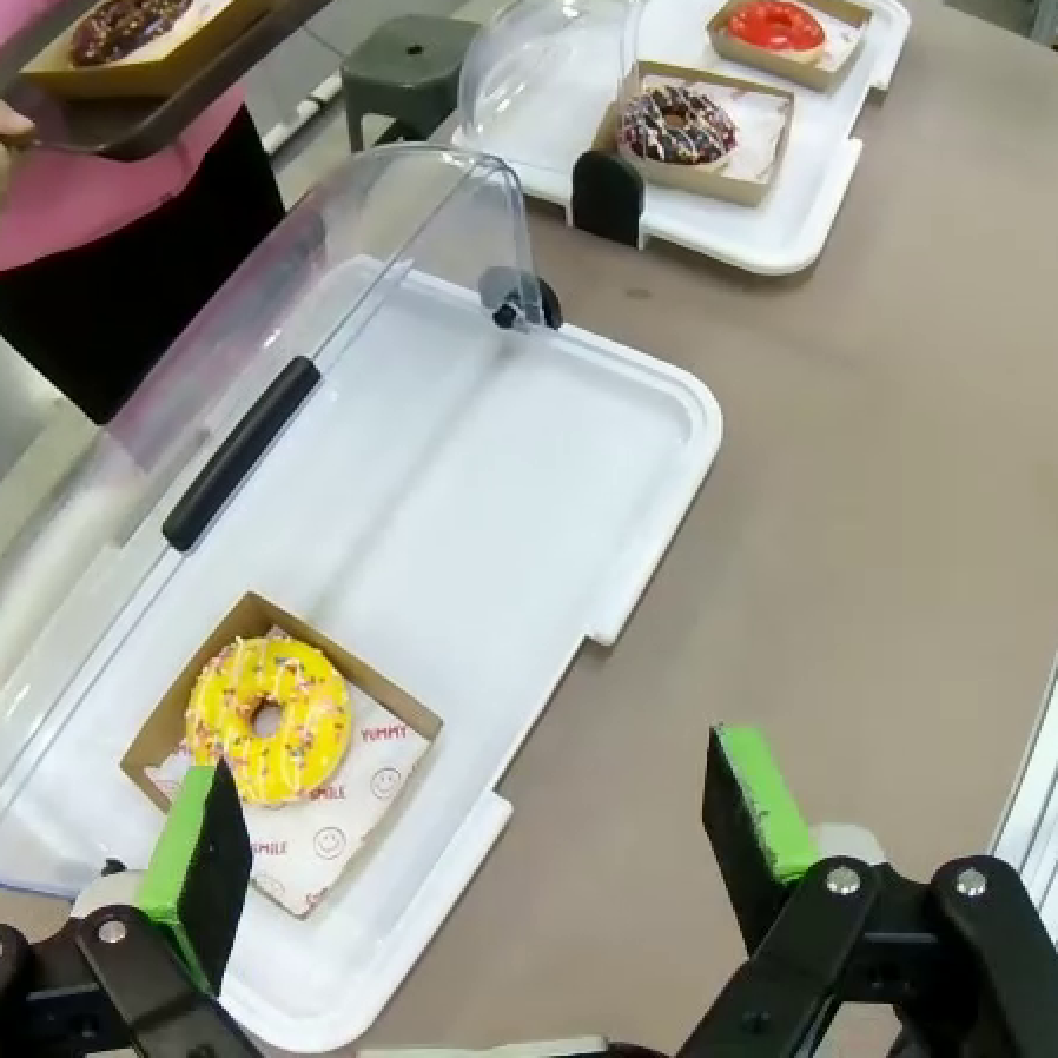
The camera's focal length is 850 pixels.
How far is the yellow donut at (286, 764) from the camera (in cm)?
47.4
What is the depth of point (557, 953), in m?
0.401
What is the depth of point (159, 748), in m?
0.466
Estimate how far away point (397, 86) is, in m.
1.526
